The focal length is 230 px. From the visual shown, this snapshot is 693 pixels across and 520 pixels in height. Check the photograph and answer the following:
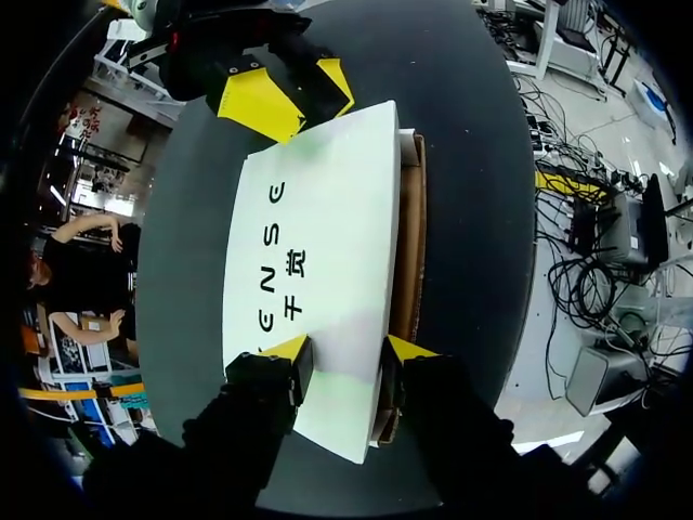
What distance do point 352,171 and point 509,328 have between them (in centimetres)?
13.7

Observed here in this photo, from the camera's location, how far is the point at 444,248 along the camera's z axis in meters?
0.141

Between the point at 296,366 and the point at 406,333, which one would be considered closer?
the point at 296,366

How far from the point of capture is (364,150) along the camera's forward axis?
0.319 ft

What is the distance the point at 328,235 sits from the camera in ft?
0.338

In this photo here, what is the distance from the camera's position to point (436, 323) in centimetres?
13.7

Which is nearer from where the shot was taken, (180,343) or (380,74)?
(380,74)

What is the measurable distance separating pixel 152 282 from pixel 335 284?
1.410ft

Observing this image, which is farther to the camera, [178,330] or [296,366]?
[178,330]

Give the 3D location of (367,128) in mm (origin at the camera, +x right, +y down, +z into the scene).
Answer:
(9, -60, 98)

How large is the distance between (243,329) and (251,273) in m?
0.039

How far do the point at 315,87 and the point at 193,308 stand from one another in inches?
11.01

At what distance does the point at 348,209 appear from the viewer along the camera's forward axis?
99mm

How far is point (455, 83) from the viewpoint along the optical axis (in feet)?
0.477

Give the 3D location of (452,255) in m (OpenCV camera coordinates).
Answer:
(0.068, 0.001, 0.139)

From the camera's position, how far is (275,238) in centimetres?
12.1

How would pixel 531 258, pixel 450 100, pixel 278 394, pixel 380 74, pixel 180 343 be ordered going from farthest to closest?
pixel 180 343
pixel 380 74
pixel 450 100
pixel 531 258
pixel 278 394

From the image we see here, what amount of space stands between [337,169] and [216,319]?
21.5 centimetres

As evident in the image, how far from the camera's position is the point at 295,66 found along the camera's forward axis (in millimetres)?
102

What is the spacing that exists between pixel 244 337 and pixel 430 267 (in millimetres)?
131

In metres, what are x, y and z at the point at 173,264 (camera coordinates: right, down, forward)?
(-0.265, 0.016, 0.274)

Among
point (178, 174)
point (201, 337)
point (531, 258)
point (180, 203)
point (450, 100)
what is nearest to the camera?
point (531, 258)

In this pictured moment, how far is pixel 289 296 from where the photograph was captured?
111mm
